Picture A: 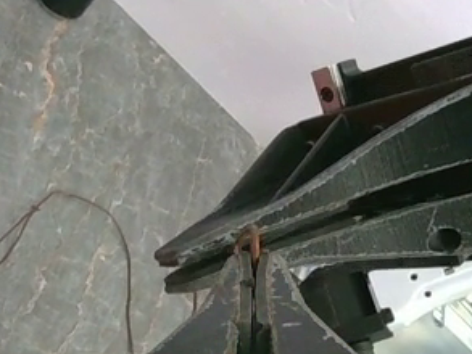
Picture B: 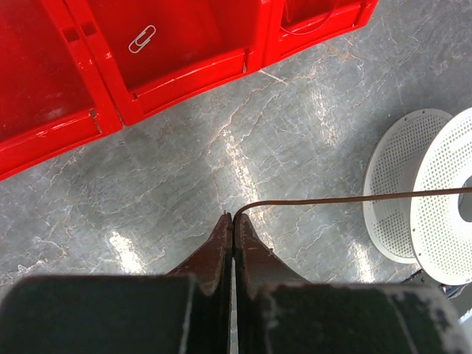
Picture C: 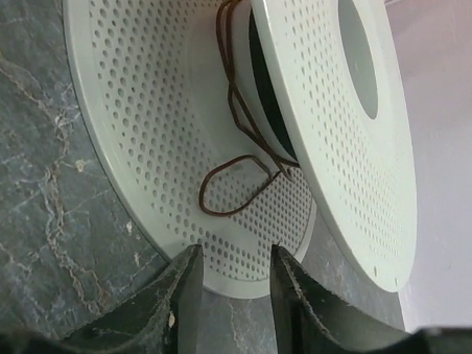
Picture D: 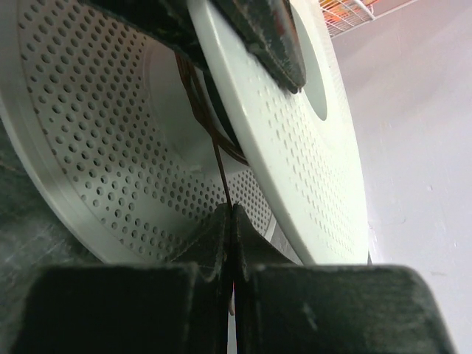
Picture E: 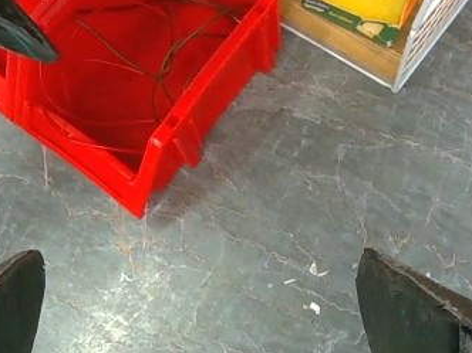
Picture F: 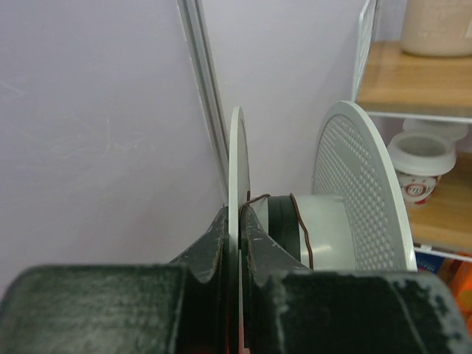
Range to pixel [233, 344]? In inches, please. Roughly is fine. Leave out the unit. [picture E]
14

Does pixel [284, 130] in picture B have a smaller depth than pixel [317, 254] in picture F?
No

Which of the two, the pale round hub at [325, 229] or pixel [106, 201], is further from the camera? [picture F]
pixel [106, 201]

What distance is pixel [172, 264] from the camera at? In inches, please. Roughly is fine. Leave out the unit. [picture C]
5

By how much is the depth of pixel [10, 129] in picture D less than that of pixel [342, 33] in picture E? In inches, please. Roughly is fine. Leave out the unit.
13

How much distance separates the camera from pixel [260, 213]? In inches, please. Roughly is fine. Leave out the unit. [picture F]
7

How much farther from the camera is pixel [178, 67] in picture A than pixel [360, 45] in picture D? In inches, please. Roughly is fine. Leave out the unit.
15

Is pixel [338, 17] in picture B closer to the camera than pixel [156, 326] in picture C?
No

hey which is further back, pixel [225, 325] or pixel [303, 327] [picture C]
pixel [225, 325]

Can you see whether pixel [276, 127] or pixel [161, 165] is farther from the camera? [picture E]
pixel [276, 127]

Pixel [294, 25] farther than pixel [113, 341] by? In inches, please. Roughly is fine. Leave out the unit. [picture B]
9

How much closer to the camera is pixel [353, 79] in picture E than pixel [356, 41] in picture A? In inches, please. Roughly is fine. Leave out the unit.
14

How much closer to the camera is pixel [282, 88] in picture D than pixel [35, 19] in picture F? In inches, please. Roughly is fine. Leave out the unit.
10

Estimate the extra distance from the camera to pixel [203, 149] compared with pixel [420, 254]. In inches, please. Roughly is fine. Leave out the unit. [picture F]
6

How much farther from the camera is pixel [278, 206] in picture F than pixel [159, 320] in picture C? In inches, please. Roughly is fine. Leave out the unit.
3

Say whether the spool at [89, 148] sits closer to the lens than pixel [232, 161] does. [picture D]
Yes

